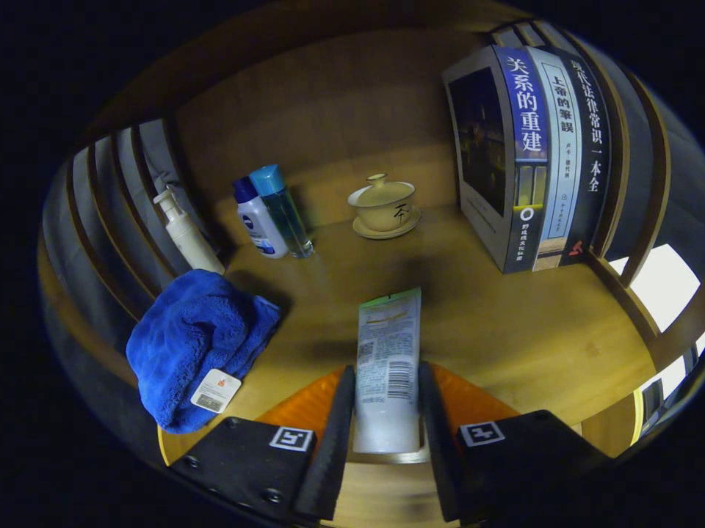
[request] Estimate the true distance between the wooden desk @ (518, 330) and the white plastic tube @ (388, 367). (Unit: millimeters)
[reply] 109mm
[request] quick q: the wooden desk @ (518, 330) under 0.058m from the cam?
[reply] no
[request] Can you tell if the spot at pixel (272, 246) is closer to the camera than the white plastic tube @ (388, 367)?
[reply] no
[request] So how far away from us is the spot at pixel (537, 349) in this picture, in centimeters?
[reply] Roughly 12.3cm.
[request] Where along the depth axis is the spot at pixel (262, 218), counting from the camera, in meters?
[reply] Approximately 0.294m.
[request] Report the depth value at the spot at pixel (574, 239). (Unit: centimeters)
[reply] Close to 14.6cm.
